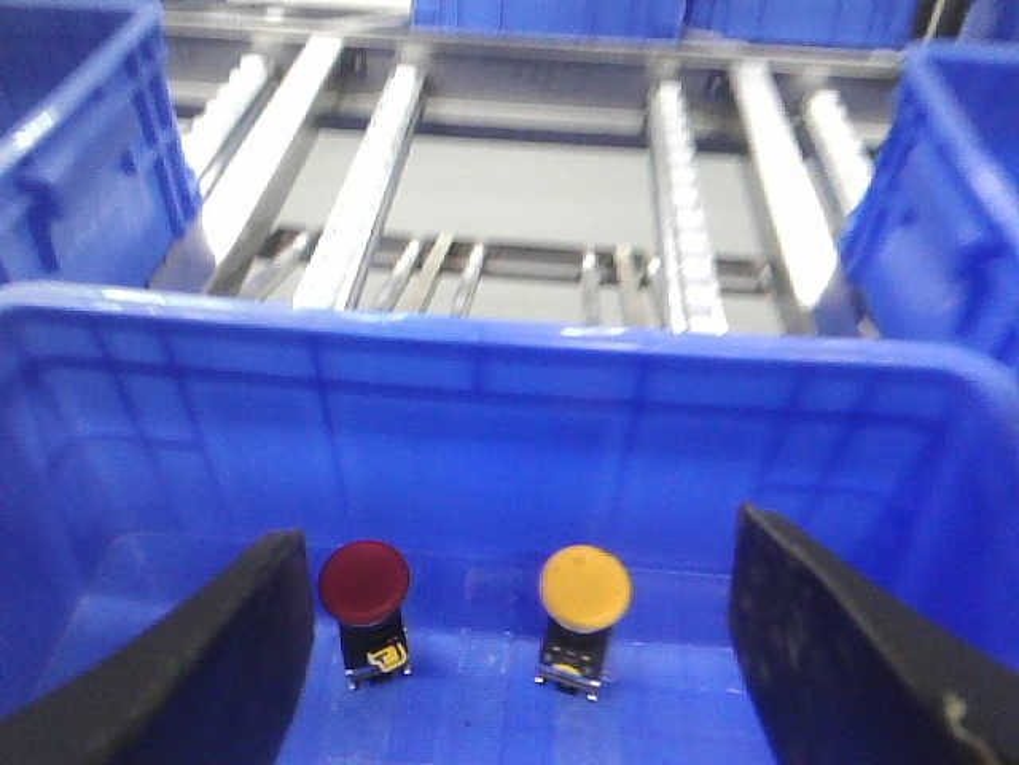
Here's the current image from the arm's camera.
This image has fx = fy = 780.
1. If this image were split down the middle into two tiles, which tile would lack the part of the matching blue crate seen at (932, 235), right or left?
Left.
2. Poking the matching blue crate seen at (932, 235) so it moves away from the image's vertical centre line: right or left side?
Left.
